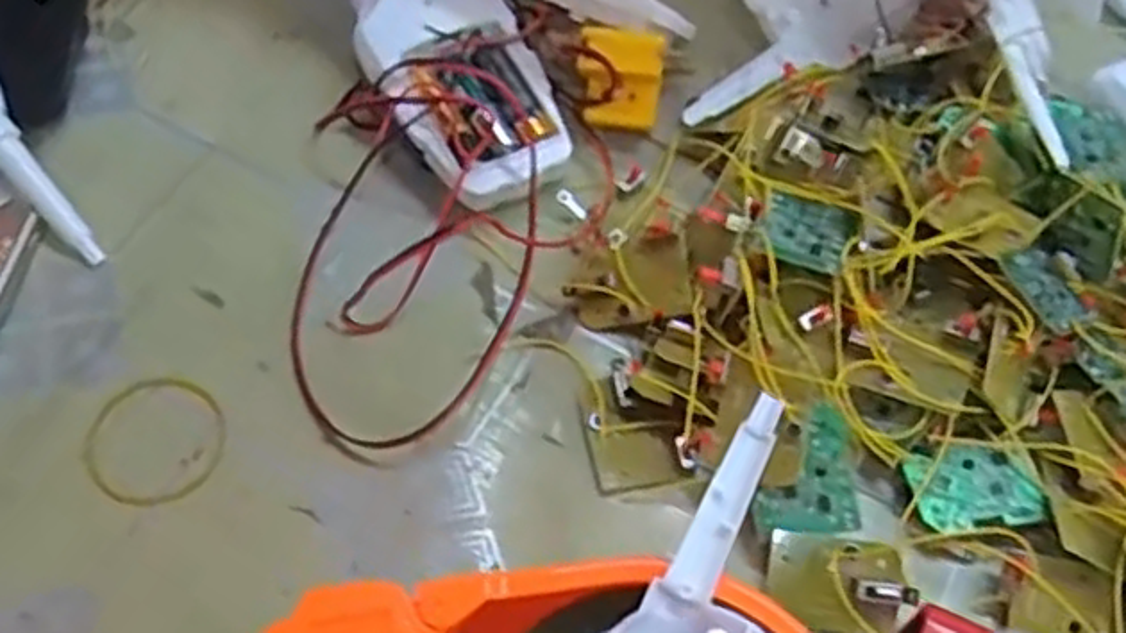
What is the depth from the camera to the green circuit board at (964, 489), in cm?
35.3
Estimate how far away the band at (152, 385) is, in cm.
37.2
